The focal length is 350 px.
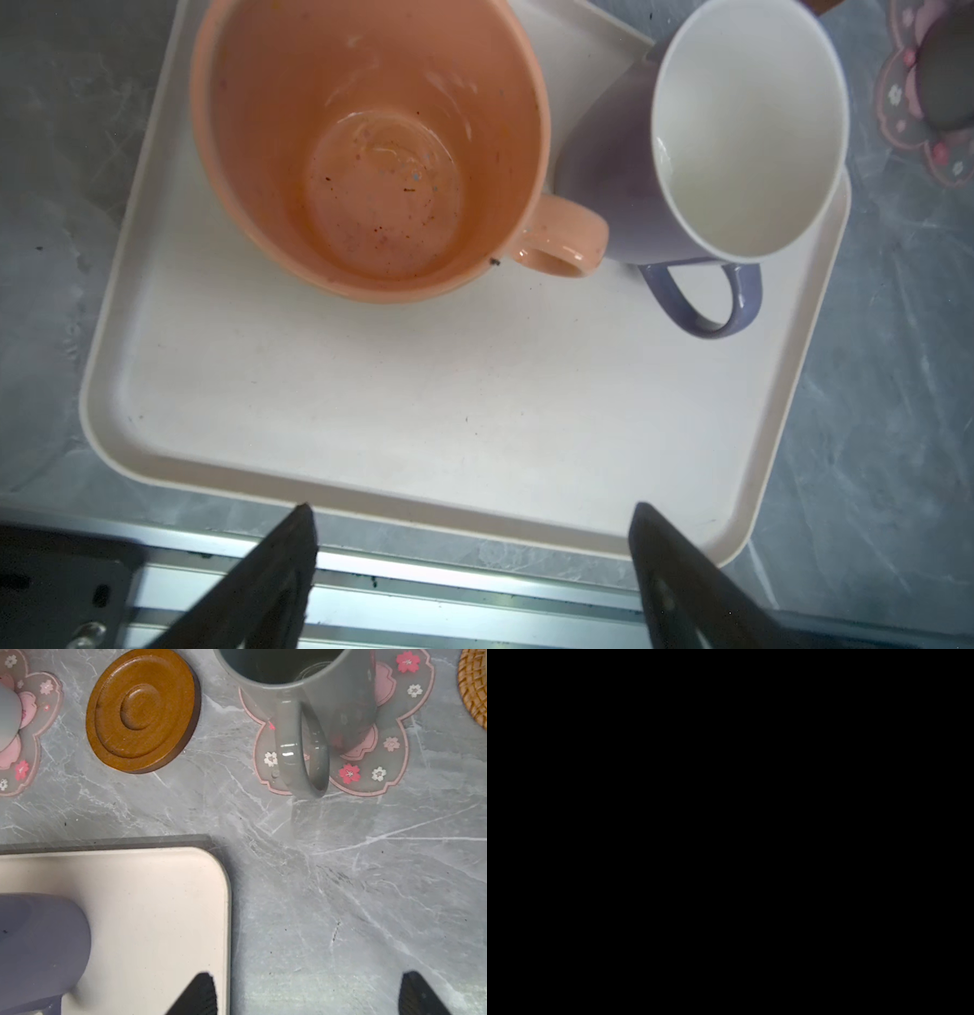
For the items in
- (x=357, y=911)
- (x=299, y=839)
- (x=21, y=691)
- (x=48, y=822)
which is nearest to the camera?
(x=357, y=911)

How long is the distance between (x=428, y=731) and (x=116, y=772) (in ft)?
0.870

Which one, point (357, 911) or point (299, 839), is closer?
point (357, 911)

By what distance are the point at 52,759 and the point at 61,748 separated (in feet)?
0.045

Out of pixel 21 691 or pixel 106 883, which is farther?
pixel 21 691

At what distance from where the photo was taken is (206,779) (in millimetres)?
300

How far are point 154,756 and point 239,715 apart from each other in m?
0.077

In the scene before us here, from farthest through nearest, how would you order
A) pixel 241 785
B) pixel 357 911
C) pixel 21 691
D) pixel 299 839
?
pixel 21 691 → pixel 241 785 → pixel 299 839 → pixel 357 911

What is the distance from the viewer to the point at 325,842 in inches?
10.04

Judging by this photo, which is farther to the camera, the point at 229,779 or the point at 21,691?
the point at 21,691

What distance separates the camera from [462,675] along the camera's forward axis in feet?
0.719

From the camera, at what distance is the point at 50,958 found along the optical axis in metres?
0.287

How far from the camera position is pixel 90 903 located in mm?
327

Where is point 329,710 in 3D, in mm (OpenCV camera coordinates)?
(46, -61, 180)

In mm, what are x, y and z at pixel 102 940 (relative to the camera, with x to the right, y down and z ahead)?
(-109, 79, 319)

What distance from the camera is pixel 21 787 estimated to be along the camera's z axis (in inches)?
14.81

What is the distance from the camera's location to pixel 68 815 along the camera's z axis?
35.2 centimetres

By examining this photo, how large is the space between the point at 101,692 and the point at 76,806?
10.0 cm

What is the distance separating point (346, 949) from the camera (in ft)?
0.798

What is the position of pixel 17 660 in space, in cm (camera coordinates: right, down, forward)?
(-23.1, -17.0, 40.0)

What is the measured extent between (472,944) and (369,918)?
6.6cm

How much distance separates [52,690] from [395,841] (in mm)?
350

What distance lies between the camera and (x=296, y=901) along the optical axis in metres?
0.260
